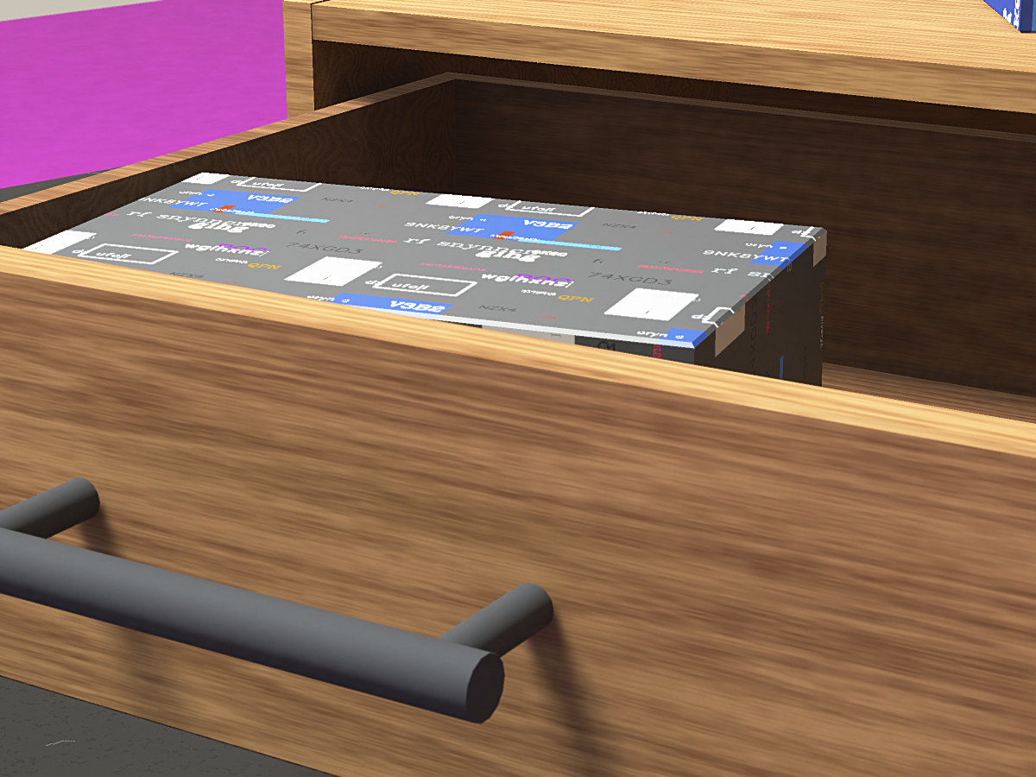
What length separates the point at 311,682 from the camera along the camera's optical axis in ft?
1.347

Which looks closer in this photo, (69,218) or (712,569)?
(712,569)

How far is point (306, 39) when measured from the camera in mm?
639

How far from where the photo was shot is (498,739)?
0.391 meters

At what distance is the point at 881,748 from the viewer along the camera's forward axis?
13.85 inches

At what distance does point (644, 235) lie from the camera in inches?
20.34

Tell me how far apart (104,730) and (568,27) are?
9.59 inches

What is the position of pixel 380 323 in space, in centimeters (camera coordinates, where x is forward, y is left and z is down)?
(38.7, 2.3, -1.1)

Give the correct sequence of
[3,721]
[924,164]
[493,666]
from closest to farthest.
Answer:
1. [493,666]
2. [924,164]
3. [3,721]

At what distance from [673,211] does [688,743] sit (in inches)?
11.72

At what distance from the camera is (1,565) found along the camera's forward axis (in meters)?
0.393

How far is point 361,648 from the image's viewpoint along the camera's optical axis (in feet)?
1.168

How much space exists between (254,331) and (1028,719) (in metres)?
0.144

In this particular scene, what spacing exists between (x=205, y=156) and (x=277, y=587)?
7.93 inches

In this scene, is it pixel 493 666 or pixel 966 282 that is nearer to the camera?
pixel 493 666

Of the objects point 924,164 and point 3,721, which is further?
point 3,721

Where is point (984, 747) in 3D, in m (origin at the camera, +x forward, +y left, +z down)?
(0.342, -0.068, 0.053)

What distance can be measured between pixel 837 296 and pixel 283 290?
0.203 m

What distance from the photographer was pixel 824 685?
13.94 inches

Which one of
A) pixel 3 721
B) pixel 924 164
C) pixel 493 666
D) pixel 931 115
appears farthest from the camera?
pixel 931 115

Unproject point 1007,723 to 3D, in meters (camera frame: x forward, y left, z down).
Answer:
(0.339, -0.071, 0.049)

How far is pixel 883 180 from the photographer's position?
24.10 inches

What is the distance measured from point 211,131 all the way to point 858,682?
177.54 inches
